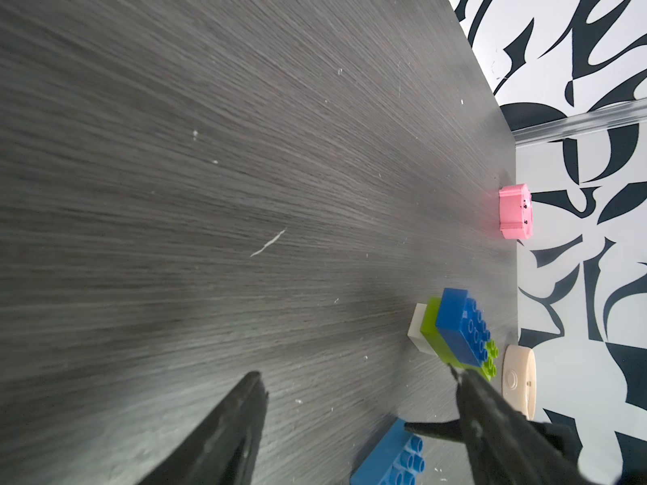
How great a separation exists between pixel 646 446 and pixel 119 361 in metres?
0.85

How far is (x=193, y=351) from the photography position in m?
0.12

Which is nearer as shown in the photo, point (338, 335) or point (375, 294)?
point (338, 335)

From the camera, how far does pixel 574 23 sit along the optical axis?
0.38 meters

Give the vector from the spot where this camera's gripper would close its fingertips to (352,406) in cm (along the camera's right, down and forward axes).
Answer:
(0.9, 5.7, 9.0)

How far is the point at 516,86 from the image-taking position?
0.52m

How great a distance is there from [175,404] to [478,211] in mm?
424

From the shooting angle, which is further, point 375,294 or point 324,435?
point 375,294

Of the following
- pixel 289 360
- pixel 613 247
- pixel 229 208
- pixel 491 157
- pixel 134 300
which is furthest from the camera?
pixel 613 247

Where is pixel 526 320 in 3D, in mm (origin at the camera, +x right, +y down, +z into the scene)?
(512, 184, 628)

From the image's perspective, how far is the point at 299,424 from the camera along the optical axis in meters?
0.16

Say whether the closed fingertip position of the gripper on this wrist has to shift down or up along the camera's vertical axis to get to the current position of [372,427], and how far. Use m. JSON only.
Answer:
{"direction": "down", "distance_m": 0.080}

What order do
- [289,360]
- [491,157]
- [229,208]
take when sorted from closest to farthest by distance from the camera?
1. [229,208]
2. [289,360]
3. [491,157]

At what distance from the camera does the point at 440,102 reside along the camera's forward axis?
30.3 centimetres

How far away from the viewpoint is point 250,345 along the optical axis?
13.7 cm

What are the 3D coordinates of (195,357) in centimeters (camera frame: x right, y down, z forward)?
(-5.1, 4.4, 12.1)

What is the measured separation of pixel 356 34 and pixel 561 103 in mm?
633

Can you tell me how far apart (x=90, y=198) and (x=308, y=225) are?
9.3 centimetres

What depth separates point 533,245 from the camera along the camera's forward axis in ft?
2.08

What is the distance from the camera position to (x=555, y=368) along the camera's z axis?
0.58m

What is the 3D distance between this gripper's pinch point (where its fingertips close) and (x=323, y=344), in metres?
0.07

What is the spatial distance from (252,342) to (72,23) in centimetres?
12.8

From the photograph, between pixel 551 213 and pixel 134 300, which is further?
pixel 551 213

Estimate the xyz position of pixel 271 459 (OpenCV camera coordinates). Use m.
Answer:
(-0.025, 0.102, 0.144)

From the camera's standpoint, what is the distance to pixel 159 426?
4.42 inches

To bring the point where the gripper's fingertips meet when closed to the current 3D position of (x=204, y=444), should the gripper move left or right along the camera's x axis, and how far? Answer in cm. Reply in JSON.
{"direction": "left", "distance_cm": 3.9}

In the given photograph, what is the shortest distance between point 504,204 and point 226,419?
577 mm
